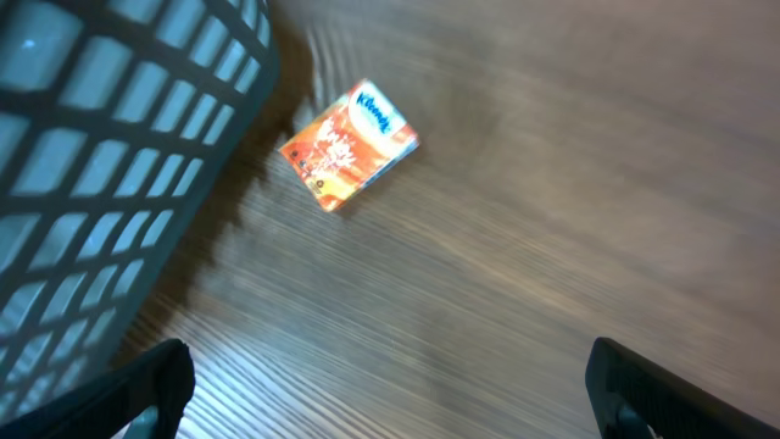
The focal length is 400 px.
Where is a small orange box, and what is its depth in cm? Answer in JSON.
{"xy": [358, 138], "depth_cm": 24.5}
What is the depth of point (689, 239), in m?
0.24
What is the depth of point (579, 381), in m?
0.25
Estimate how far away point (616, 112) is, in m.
0.25
